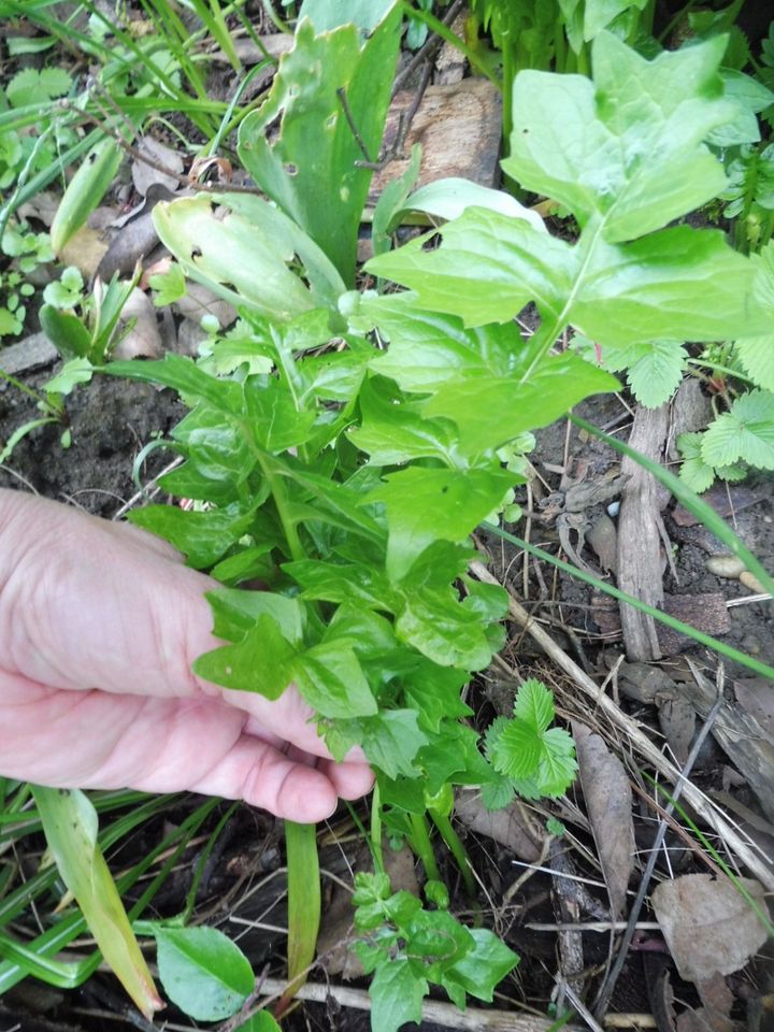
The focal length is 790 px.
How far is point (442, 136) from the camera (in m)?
0.501
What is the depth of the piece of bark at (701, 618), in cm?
37.0
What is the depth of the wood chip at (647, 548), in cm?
38.7
